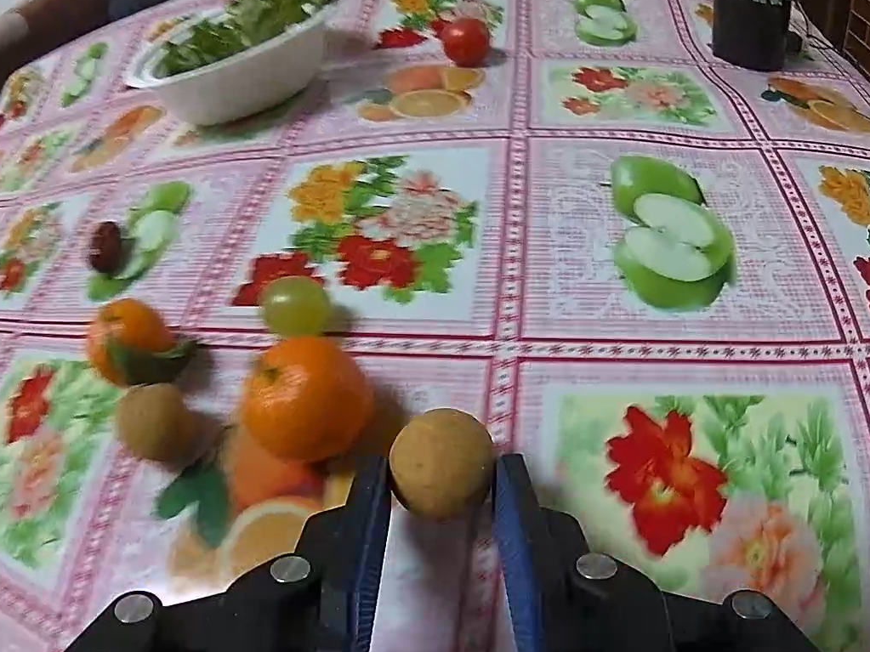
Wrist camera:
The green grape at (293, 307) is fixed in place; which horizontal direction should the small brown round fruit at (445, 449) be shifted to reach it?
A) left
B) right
A)
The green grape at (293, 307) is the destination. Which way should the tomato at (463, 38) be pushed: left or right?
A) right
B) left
B)
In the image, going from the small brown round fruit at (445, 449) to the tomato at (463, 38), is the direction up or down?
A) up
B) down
A)
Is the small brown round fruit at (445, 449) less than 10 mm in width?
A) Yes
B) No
B)
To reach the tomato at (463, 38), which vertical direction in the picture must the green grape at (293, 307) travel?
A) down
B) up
B)
